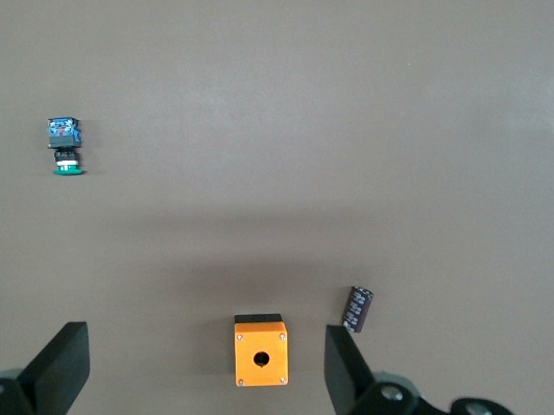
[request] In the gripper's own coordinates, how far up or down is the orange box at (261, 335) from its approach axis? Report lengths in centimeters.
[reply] 18.6 centimeters down.
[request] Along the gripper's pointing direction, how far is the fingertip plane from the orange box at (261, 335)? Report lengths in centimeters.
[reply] Approx. 37.0 centimeters.
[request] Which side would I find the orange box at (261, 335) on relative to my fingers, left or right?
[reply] Right.
